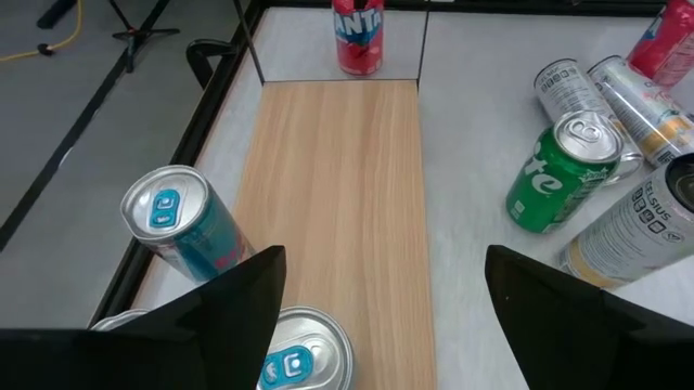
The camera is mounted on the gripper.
To line the gripper up with the red soda can at x=360, y=22 in its own frame, it must move 0.113 m up.
The lateral shift required before the jaws line up with the wooden board at x=331, y=199 is 0.030 m left.
